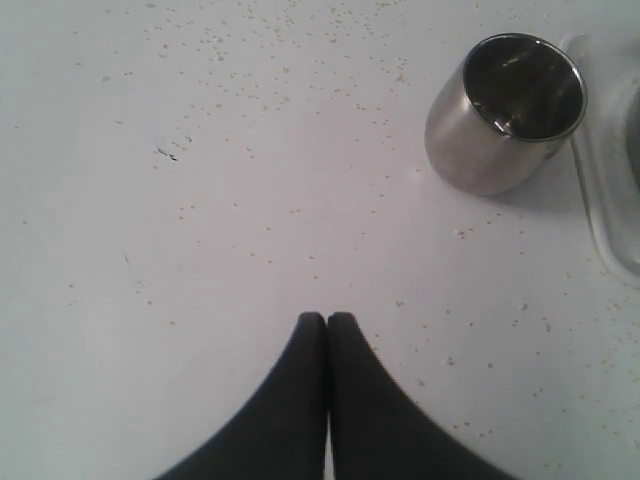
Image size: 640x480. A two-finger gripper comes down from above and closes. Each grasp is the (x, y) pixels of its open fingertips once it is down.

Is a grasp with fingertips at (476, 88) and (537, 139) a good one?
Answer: No

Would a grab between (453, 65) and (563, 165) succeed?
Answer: Yes

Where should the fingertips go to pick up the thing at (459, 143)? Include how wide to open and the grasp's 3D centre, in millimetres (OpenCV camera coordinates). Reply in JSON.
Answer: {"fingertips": [[434, 74], [568, 164]], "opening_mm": 89, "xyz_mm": [102, -56, 279]}

